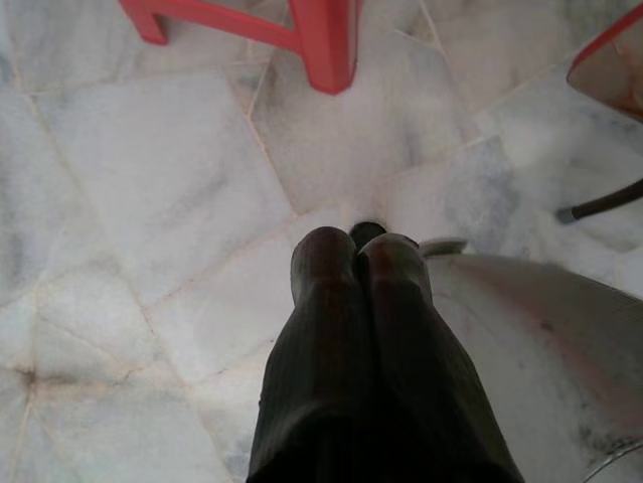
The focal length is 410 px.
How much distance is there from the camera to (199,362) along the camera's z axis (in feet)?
2.181

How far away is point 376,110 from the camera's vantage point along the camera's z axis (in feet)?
2.069

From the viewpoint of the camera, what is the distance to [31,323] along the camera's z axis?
0.675 m

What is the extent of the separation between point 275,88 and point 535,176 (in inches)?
16.90

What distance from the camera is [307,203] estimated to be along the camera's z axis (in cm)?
64.0

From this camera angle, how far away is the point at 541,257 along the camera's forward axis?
2.095 feet

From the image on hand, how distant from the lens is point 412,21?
2.048 feet

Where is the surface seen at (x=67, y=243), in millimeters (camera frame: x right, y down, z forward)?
(-416, 3, 664)

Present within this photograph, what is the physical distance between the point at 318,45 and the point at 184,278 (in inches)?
15.90

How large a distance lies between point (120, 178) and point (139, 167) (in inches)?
1.44

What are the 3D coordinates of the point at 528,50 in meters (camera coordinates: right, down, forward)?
(0.321, -0.296, 0.627)

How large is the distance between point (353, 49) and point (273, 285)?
36.7 centimetres

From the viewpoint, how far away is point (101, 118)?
649mm

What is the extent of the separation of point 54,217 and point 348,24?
0.547 m

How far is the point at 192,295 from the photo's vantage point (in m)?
0.659

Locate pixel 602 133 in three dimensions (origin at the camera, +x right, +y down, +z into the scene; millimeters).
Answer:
(436, -168, 627)

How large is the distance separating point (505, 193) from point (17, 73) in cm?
79.6

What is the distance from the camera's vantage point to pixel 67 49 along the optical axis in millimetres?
644
